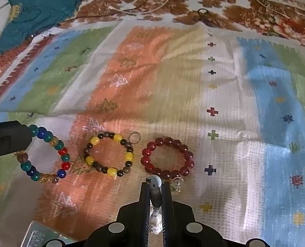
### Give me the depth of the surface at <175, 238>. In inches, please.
I'd say 3 in.

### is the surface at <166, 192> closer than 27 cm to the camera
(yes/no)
yes

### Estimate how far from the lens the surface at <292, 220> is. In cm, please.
It's about 20 cm away.

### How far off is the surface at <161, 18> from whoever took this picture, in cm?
Close to 61 cm.

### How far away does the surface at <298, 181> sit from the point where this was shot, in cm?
Maybe 23 cm.

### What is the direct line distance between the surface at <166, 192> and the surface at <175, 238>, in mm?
I get 38 mm.

